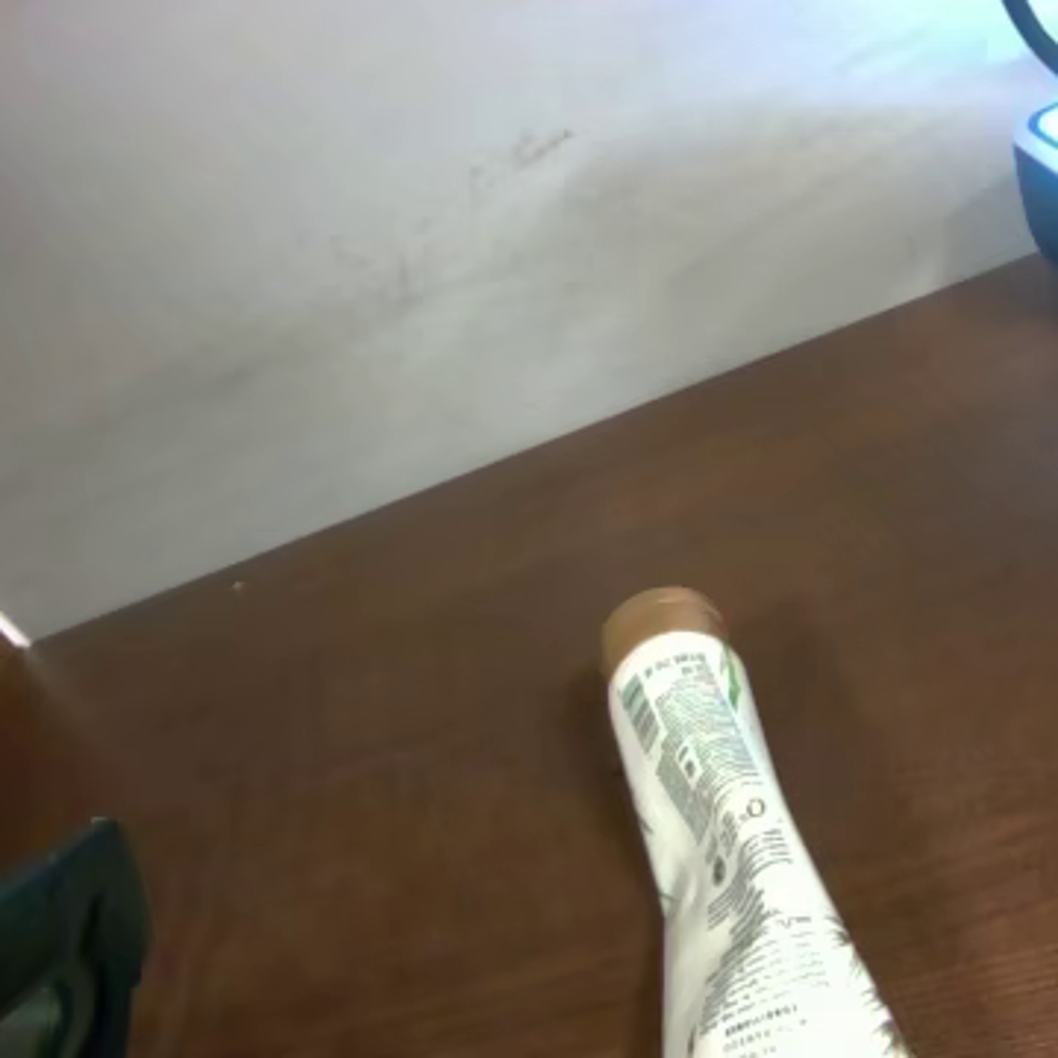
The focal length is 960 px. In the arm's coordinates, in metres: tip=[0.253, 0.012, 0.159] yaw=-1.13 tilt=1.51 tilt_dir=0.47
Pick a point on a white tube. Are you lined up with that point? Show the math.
White tube: at (715, 824)
Spot straight below the gripper: below the image
Gap right in the image ~ -0.022 m
Gap up in the image ~ 0.123 m
Image right, in the arm's axes = (cos(yaw), sin(yaw)) = (cos(-1.13), sin(-1.13)) = (0.427, -0.904)
Image up, in the arm's axes = (-sin(yaw), cos(yaw)) = (0.904, 0.427)
Move = gap right * image right + gap up * image up = -0.022 * (0.427, -0.904) + 0.123 * (0.904, 0.427) = (0.102, 0.072) m
New position = tip + move = (0.253, 0.012) + (0.102, 0.072) = (0.355, 0.084) m
Distance to move = sqrt(0.102**2 + 0.072**2) = 0.125 m
Lined up (within 0.02 m)? 0.125 >= 0.02, so no
